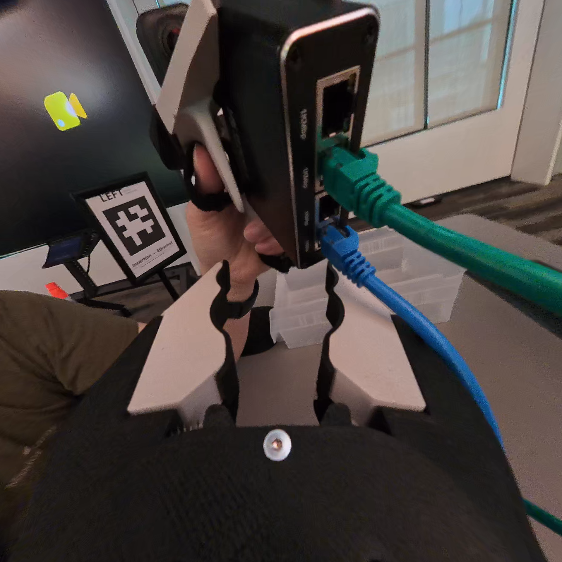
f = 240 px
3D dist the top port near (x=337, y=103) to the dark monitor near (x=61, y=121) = 172.4 centimeters.
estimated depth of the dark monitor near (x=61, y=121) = 116.6 centimeters.
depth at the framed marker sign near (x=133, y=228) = 77.4 centimeters.
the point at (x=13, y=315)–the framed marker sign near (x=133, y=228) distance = 56.7 centimeters.
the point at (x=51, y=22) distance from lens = 98.8 centimeters.
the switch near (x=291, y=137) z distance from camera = 6.5 centimeters.
